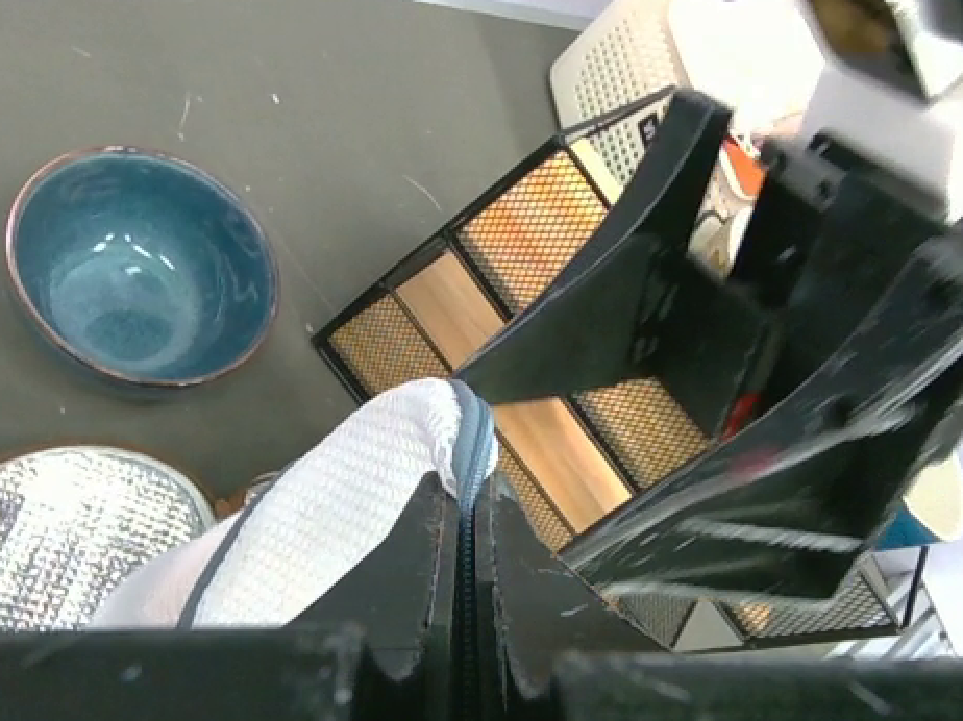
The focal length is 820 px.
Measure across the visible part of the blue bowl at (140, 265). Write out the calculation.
Physical size ~ 13.7 cm
Edges: (16, 204), (265, 329)
Size in the image = sqrt((265 - 16)**2 + (329 - 204)**2) = 279 px
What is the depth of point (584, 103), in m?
0.788
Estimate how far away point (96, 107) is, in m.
0.514
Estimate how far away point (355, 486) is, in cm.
18.1
